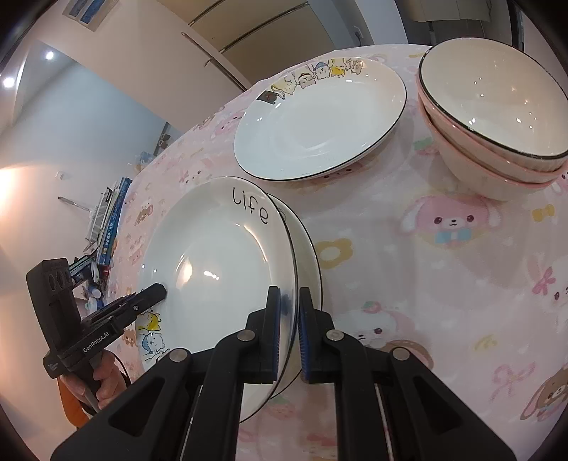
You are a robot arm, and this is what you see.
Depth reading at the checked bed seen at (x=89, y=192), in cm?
I don't see any checked bed in this image.
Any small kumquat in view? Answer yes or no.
No.
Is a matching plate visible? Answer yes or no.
Yes.
